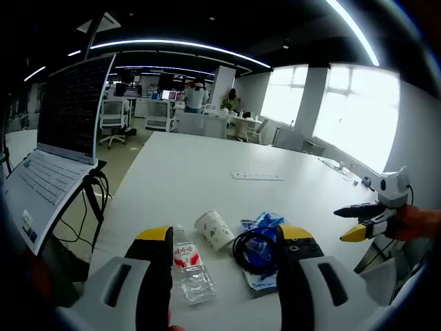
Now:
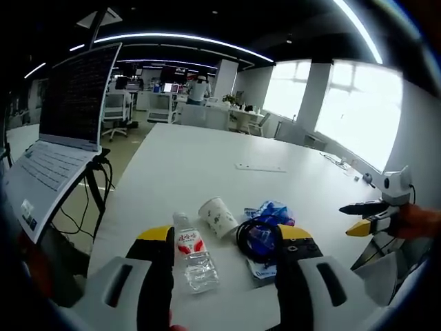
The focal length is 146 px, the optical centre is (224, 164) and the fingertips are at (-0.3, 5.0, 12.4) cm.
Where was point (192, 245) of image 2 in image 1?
[189, 259]
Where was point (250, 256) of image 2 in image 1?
[246, 267]
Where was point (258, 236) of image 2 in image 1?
[254, 248]
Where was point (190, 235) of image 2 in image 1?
[186, 249]
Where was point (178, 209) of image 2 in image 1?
[175, 222]
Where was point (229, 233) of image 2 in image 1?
[225, 246]
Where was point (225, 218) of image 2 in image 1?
[221, 232]
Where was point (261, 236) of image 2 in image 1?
[257, 248]
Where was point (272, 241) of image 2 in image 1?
[269, 252]
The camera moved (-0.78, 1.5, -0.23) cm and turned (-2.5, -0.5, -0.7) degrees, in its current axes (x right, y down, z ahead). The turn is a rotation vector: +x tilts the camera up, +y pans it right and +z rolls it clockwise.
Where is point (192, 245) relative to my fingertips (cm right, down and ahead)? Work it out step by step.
Same point in image 1: (189, 259)
Lens distortion: too large to triangulate
Estimated depth ≈ 21.8 cm
Right of the camera ≈ -5.4 cm
Down from the camera ≈ 14.0 cm
From the fingertips = (right, down, depth) - fingertips = (-5.4, 14.0, 21.8) - (-0.3, 5.0, 12.4) = (-5.1, 9.0, 9.4) cm
Between the fingers? no
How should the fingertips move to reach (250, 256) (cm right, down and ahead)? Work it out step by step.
Same point in image 1: (246, 267)
Lens distortion: too large to triangulate
Estimated depth ≈ 25.7 cm
Right of the camera ≈ 5.4 cm
Down from the camera ≈ 19.3 cm
From the fingertips = (right, down, depth) - fingertips = (5.4, 19.3, 25.7) - (-0.3, 5.0, 12.4) = (5.7, 14.3, 13.3) cm
Between the fingers? no
